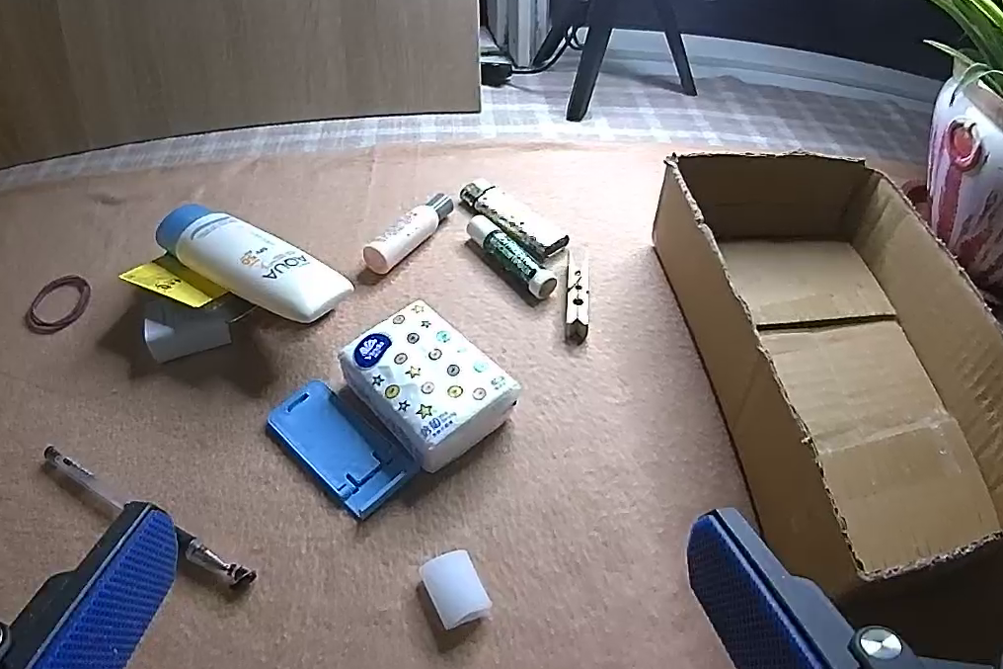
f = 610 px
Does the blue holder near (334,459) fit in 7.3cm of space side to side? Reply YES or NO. YES
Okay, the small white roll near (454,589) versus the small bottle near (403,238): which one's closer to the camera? small white roll
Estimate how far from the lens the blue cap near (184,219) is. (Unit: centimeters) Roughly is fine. 34
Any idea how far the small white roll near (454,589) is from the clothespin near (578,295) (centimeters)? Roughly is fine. 17
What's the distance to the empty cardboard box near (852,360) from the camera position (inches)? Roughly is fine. 11
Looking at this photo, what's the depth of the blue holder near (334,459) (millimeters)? 276
